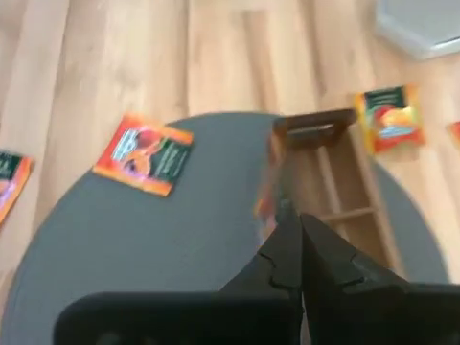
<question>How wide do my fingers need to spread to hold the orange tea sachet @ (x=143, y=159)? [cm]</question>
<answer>7.6</answer>
